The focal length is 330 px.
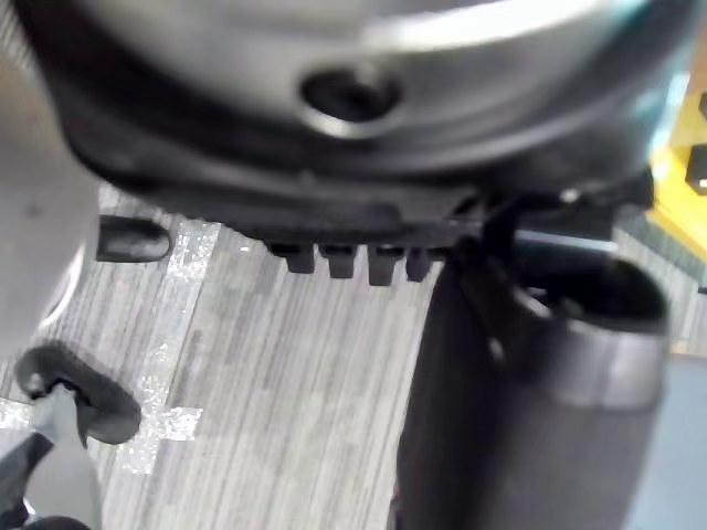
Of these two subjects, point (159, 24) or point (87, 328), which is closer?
point (159, 24)

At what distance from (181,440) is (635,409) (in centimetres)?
75.1

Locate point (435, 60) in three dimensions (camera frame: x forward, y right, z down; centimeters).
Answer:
(4.4, 0.9, -2.9)

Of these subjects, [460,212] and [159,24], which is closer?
[159,24]

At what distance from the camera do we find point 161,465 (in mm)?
619

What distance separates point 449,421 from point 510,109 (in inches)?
2.06

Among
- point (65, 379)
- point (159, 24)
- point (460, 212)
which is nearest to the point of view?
point (159, 24)

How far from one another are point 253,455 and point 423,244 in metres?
0.750

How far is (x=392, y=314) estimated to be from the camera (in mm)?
766

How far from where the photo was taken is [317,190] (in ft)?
0.189

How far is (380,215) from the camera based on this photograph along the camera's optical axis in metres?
0.064

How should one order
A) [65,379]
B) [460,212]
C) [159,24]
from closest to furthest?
[159,24] → [460,212] → [65,379]

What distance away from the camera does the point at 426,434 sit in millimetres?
67

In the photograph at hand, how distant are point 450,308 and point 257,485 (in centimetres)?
80.6

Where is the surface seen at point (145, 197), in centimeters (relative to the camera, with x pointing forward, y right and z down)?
(6.1, -4.1, -1.6)

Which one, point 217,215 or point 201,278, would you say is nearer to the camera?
point 217,215

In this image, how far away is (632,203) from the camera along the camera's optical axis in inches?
2.14

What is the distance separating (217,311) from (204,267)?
0.280 feet

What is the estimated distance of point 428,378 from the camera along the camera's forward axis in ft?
0.224

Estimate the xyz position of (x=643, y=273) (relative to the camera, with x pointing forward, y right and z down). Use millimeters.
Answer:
(53, 44, -2)

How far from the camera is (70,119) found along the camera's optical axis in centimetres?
5.0

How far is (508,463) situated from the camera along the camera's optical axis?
5.3 cm

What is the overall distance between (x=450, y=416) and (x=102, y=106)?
75mm
